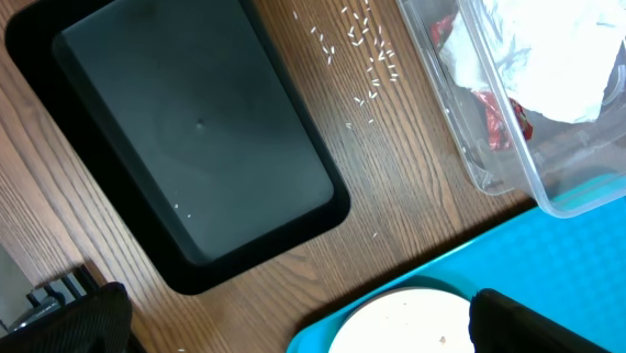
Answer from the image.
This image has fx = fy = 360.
lens-to-pixel column 587, row 59 distance - 313 mm
pixel column 515, row 277 distance from viewpoint - 390 mm
pixel column 293, row 97 camera distance - 328 mm
camera proximity pixel column 589, row 296 vs pixel column 90, row 32 - pixel column 90, row 32
distance from camera to pixel column 312, row 211 - 355 mm
pixel column 380, row 100 depth (from camera) - 335 mm
pixel column 293, row 97 distance from pixel column 587, row 59 - 257 mm
